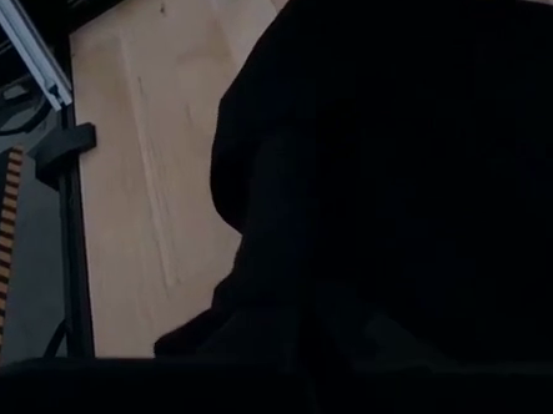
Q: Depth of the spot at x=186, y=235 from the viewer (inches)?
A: 10 in
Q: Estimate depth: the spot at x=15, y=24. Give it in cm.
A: 35 cm
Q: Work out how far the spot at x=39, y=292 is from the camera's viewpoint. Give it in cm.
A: 139 cm
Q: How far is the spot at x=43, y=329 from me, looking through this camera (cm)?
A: 131 cm
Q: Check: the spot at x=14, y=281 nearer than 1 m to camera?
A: No
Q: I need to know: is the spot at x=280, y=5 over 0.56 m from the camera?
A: No
